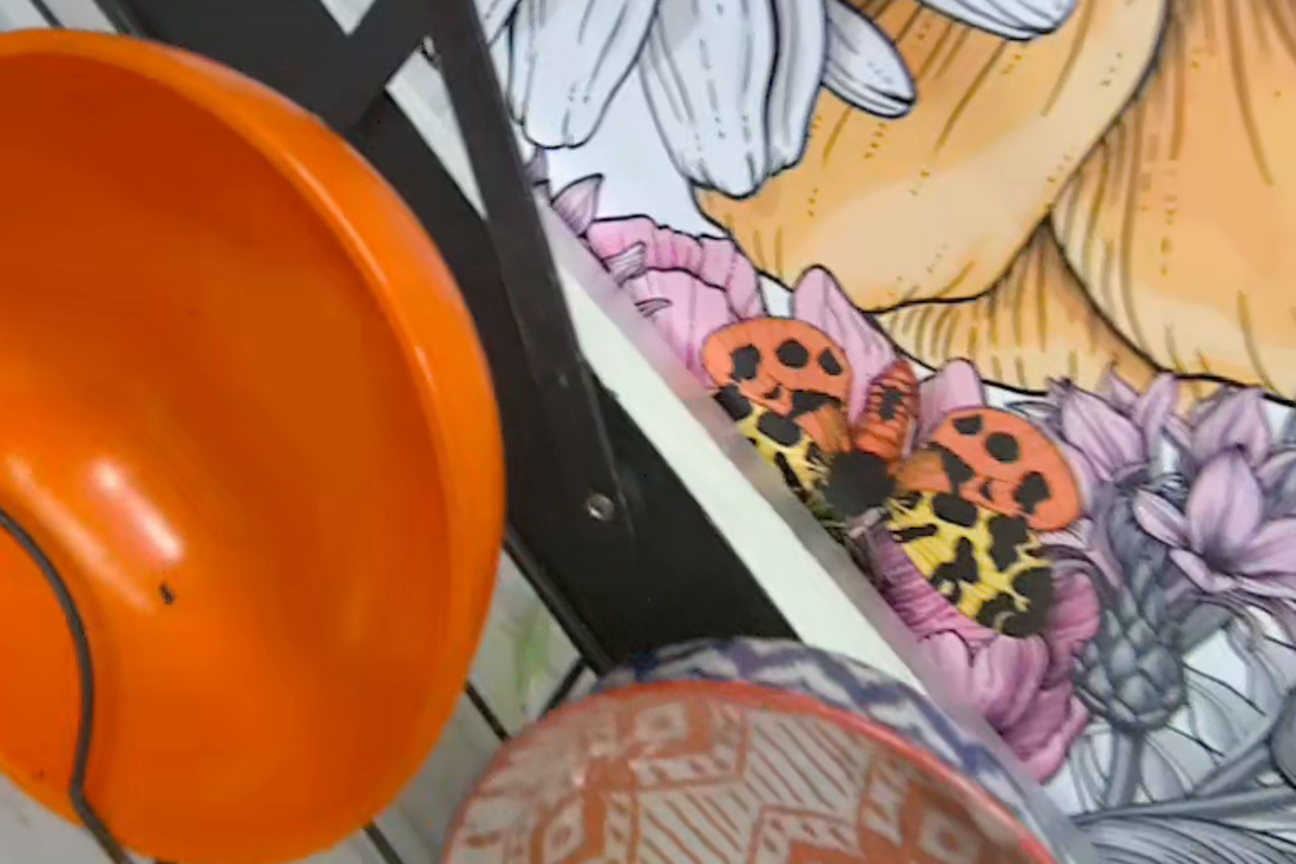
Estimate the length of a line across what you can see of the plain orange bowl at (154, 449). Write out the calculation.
Actual size: about 11.1 cm
Edges: (13, 33), (307, 856)
Apparent size = sqrt((307 - 13)^2 + (856 - 33)^2) = 874 px
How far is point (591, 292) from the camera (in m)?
0.394
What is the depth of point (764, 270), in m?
0.391
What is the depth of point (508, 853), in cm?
20.5
